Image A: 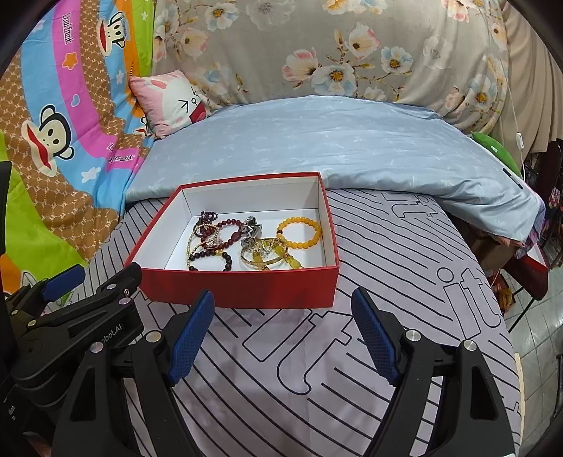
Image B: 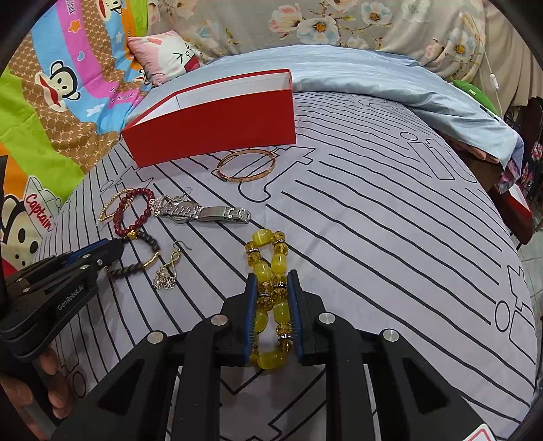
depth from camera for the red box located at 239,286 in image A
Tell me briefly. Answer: About 19.3 cm.
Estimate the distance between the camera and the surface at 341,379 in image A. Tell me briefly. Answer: Somewhere near 15.9 cm.
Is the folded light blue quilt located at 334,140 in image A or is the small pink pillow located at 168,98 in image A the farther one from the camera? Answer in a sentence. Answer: That's the small pink pillow.
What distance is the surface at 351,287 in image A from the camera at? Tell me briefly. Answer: Estimated at 23.1 cm.
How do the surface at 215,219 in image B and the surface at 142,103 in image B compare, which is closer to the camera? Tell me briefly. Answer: Looks like the surface at 215,219 in image B.
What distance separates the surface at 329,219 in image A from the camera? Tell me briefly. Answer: Somewhere near 22.9 cm.
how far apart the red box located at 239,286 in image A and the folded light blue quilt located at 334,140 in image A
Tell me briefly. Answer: About 45.4 cm apart.
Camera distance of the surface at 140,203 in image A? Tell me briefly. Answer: Close to 42.9 cm.
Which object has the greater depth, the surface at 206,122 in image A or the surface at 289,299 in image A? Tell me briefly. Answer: The surface at 206,122 in image A, I'd say.
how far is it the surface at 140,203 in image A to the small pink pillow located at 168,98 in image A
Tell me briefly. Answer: Roughly 60.9 cm.
